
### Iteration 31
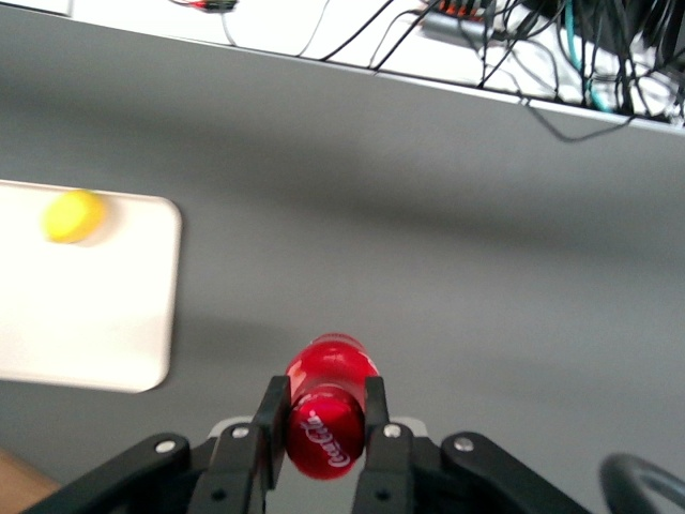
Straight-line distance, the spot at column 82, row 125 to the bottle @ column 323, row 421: 0.600 m.
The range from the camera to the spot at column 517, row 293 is 0.582 m.

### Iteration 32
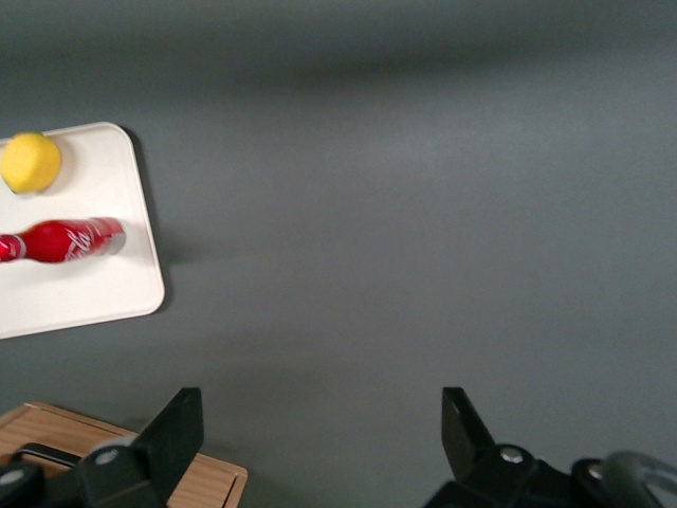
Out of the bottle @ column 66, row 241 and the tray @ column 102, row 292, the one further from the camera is the tray.
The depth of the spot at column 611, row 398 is 0.592 m.
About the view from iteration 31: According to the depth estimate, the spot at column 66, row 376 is 0.564 m from the camera.
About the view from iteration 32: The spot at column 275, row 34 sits 0.536 m from the camera.
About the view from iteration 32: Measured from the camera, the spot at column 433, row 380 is 0.588 m away.
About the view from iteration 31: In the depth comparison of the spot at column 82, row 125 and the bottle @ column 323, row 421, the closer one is the bottle @ column 323, row 421.
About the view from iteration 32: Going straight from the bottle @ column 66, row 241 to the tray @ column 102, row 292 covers 0.165 m.
